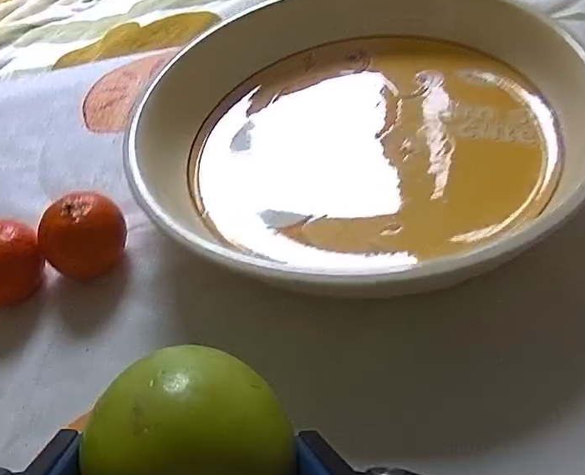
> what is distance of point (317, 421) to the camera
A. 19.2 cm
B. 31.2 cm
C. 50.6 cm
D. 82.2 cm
A. 19.2 cm
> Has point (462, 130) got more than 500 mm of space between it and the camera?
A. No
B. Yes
A. No
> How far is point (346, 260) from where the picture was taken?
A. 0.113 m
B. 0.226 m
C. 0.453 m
B. 0.226 m
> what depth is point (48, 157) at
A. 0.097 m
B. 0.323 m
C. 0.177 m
B. 0.323 m
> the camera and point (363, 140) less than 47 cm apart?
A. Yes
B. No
A. Yes
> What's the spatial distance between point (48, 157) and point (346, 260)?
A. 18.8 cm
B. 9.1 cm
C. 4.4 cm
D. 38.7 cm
A. 18.8 cm
